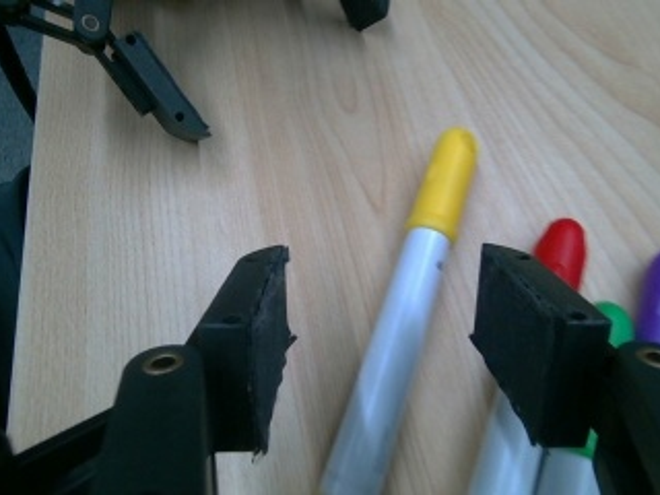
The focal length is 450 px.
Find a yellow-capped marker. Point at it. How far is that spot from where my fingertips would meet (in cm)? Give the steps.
Where the fingertips would meet: pixel (381, 273), depth ≈ 11.2 cm
Yellow-capped marker: pixel (357, 467), depth ≈ 11.6 cm
Forward = object depth - fingertip depth = 11.6 - 11.2 = 0.4 cm
Right of the fingertips ≈ -0.6 cm
Down from the fingertips ≈ 5.1 cm
Straight-line distance = √(forward² + right² + down²) = √(0.4² + (-0.6)² + 5.1²) = 5.2 cm
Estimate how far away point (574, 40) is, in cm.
20.5
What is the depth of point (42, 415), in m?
0.131
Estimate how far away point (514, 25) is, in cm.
20.9
